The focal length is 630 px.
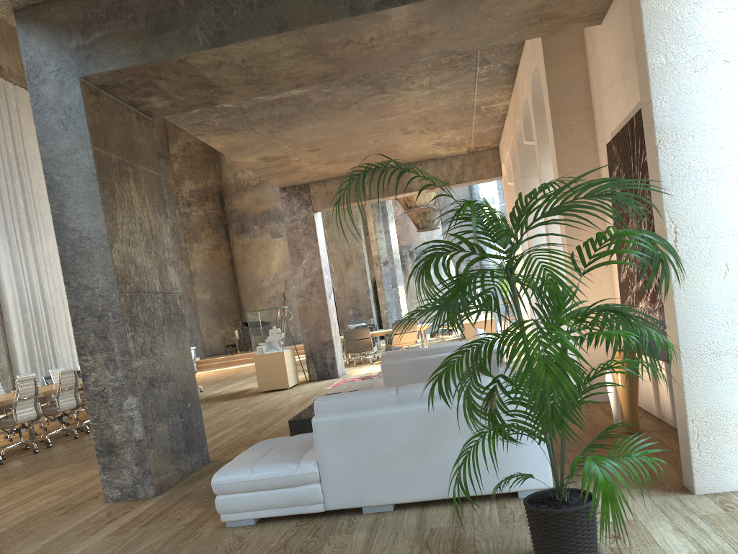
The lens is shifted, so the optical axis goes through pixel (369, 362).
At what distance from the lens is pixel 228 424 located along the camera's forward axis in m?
8.45

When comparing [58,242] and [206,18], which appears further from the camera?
[58,242]

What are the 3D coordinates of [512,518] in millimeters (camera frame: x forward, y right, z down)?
(3374, 762, 828)

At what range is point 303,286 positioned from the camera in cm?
1253

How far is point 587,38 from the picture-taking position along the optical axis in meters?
5.74

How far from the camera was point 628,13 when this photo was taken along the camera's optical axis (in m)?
4.51

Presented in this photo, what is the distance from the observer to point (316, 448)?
3.81m

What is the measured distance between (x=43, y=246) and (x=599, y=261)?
16017 millimetres

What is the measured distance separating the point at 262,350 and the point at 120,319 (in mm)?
17494

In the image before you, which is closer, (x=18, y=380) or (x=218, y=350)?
(x=18, y=380)

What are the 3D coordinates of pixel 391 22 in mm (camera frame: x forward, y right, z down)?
(4626, 166, -2486)

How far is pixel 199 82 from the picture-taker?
5.20m

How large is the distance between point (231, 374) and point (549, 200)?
55.0 feet

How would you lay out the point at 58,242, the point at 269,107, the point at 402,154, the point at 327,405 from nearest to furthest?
1. the point at 327,405
2. the point at 58,242
3. the point at 269,107
4. the point at 402,154

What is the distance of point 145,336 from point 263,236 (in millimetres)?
21771

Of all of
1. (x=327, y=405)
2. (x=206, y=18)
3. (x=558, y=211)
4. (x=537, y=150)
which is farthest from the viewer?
(x=537, y=150)

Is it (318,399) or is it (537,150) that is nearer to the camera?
(318,399)

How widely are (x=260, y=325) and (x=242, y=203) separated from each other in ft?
45.6

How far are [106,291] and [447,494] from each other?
3073 millimetres

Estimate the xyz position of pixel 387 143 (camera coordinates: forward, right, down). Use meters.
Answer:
(10.24, 0.30, -3.55)

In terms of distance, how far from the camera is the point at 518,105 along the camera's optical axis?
322 inches

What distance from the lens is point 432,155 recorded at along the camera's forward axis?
455 inches

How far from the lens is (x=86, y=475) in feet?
21.0
